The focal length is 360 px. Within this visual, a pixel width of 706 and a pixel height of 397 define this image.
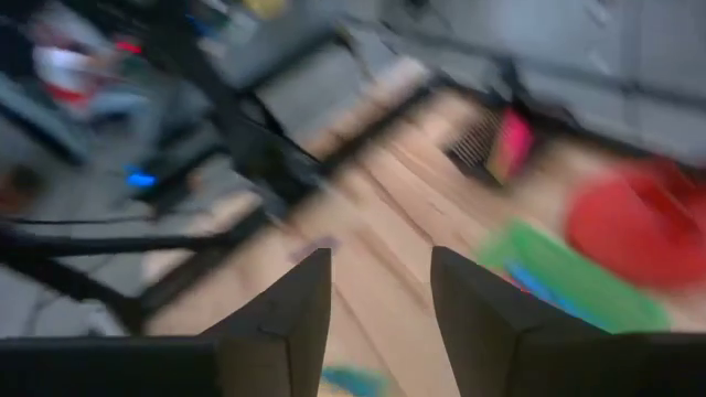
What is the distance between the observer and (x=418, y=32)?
9.670ft

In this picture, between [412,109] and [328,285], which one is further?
[412,109]

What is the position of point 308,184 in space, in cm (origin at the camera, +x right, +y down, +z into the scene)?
(-7.8, -3.1, 67.6)

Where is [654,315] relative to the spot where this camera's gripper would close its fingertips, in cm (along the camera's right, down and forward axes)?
(23.9, 7.5, 17.9)

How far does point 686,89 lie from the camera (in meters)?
1.467

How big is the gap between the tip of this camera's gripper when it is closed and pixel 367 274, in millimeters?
410

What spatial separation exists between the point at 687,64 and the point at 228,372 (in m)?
2.207

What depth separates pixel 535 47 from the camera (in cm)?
210.8

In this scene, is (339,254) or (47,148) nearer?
(339,254)

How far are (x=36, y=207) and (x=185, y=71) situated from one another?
5342 millimetres

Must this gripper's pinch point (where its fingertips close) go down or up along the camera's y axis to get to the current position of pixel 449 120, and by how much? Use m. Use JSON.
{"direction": "up", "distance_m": 0.166}

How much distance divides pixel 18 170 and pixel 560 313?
6.073 meters

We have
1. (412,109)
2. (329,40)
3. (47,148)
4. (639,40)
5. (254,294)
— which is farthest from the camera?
(47,148)

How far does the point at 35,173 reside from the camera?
4.538 metres

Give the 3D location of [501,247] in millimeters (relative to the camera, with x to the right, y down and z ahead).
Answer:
(167, 51, 391)

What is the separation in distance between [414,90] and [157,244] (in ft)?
1.847

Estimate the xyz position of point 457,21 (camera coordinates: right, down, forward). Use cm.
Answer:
(84.2, -140.9, 277.7)

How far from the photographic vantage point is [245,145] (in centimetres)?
58.4

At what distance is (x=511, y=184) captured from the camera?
49.5 cm

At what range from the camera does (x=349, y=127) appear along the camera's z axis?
30.76 inches

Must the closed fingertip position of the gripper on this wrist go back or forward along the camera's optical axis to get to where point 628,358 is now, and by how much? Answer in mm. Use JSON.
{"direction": "back", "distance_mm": 68}

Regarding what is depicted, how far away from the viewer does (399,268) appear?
0.494 meters

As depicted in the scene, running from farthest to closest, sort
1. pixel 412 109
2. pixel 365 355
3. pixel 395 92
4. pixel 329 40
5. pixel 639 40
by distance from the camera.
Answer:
pixel 639 40 → pixel 329 40 → pixel 395 92 → pixel 412 109 → pixel 365 355

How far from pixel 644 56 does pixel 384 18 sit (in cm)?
169.3

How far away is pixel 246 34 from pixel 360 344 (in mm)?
1035

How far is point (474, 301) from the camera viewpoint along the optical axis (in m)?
0.077

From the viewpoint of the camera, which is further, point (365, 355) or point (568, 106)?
point (568, 106)
